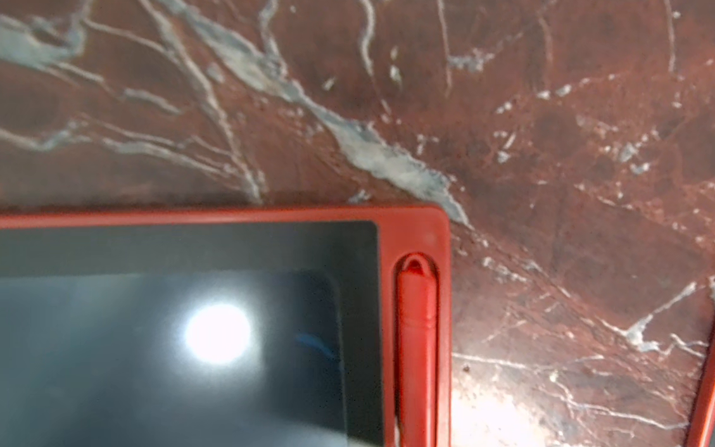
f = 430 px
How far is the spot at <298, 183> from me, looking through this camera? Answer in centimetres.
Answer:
9.0 centimetres
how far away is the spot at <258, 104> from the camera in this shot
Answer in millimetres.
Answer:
86 millimetres
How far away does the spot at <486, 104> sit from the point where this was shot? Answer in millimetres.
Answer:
85 millimetres
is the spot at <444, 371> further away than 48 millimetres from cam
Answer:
yes
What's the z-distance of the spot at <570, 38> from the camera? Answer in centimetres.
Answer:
8.1 centimetres
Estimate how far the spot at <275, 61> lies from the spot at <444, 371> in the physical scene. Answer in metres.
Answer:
0.072 metres
